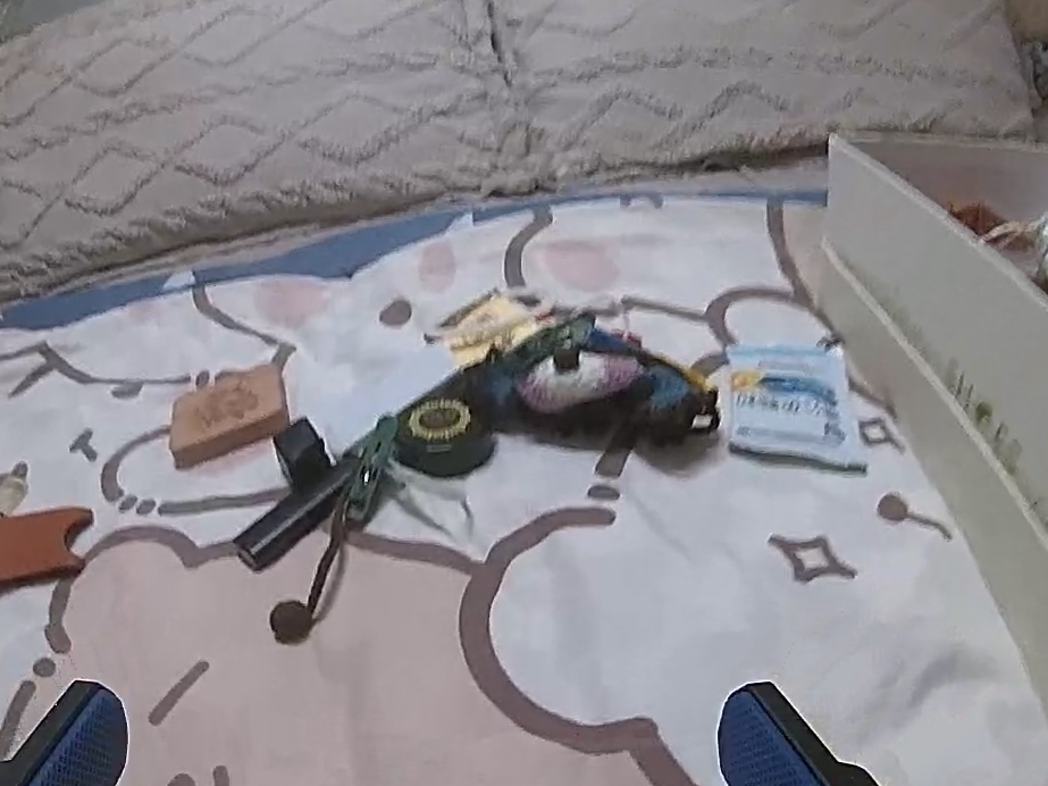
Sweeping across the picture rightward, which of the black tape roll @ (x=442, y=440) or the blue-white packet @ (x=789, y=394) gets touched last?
the blue-white packet
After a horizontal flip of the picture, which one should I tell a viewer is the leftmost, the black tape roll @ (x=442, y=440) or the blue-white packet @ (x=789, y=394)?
the blue-white packet
